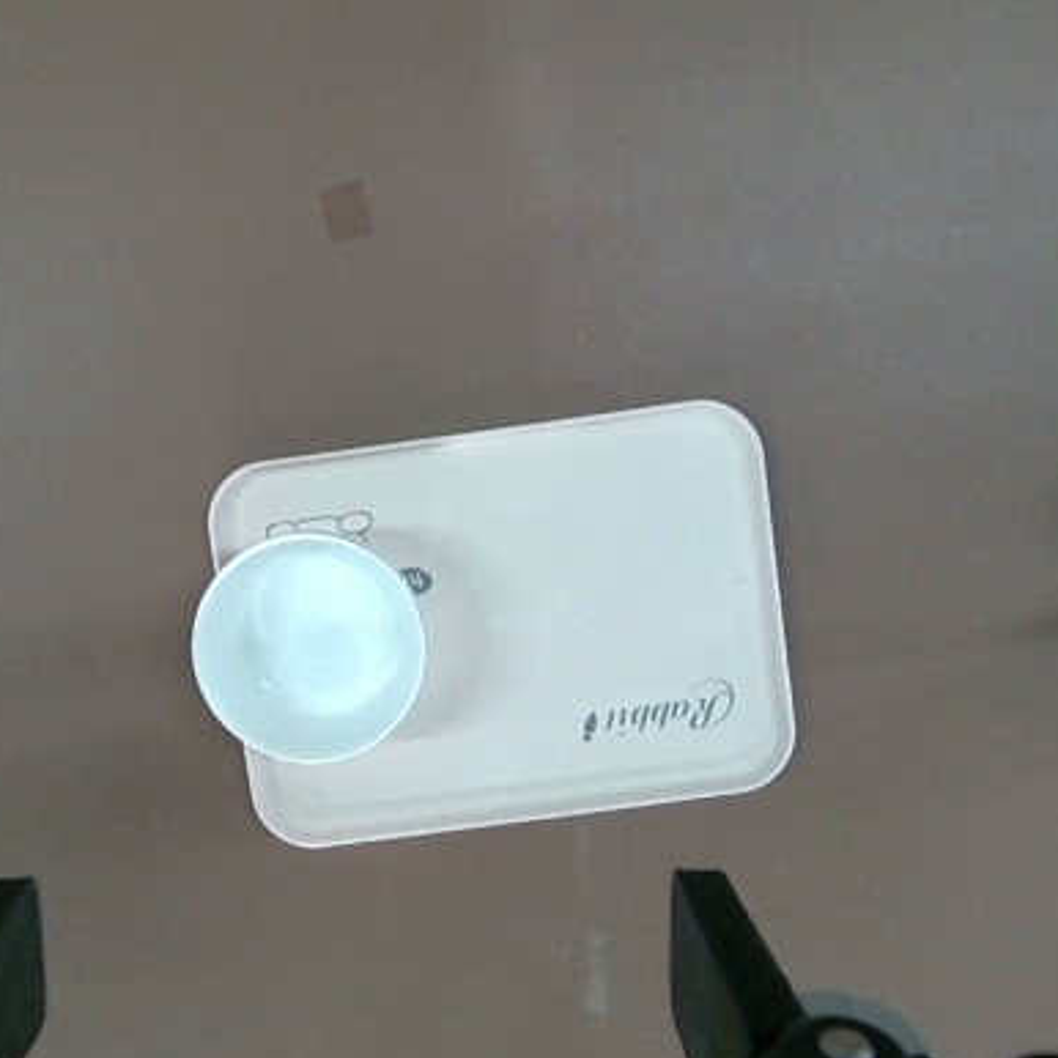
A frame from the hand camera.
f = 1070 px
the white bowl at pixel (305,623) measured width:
4.6 inches
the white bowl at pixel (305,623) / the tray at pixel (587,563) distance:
6.2 inches
